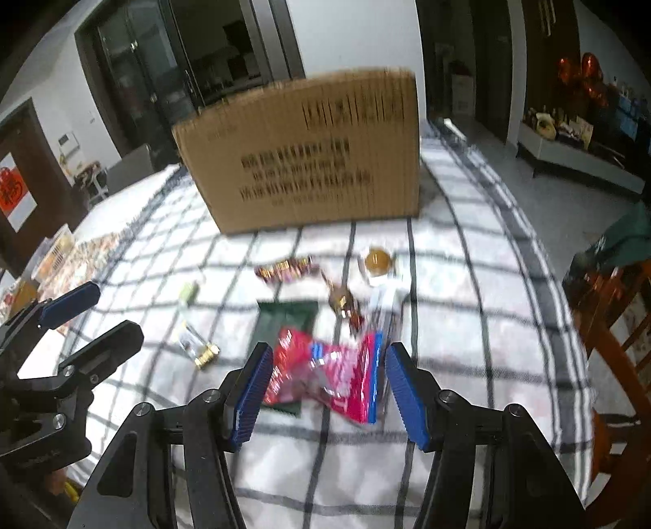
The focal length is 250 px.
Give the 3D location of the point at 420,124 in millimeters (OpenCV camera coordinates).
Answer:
(200, -341, 446)

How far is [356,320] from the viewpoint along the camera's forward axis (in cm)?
18.8

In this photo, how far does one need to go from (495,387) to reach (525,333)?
5.5 centimetres

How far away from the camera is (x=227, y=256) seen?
0.916 ft

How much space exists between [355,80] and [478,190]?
0.722 feet

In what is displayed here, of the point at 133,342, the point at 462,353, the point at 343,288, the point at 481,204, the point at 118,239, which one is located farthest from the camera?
the point at 118,239

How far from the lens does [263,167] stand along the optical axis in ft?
0.719

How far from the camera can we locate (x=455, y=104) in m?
2.330

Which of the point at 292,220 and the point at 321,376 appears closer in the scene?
the point at 321,376

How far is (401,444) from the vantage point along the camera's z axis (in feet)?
0.441

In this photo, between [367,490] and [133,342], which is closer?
[133,342]

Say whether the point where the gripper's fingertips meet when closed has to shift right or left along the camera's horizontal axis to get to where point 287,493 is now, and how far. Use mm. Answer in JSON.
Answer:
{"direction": "left", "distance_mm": 29}

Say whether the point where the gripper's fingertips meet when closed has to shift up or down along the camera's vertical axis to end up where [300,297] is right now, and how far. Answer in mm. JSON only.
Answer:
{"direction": "up", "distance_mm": 21}

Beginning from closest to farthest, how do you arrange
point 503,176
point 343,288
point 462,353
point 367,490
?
point 367,490 → point 462,353 → point 343,288 → point 503,176

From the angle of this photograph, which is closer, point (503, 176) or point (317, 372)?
point (317, 372)

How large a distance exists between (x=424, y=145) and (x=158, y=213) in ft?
1.748

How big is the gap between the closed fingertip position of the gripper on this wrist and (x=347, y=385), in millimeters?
30

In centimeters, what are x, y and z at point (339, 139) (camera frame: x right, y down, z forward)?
(0.9, -12.2, 19.3)

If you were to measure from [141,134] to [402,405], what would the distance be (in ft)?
7.366

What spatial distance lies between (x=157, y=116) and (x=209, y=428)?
2.048 metres

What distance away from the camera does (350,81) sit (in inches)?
5.91

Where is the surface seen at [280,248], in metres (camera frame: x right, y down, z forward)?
(-0.053, -0.035, 0.269)

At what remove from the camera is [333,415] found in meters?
0.156

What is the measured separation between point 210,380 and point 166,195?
19.19 inches

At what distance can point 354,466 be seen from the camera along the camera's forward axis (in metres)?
0.131

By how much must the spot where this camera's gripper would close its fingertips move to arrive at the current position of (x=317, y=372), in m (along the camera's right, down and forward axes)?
(-0.009, 0.020, 0.018)

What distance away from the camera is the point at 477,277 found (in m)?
0.200
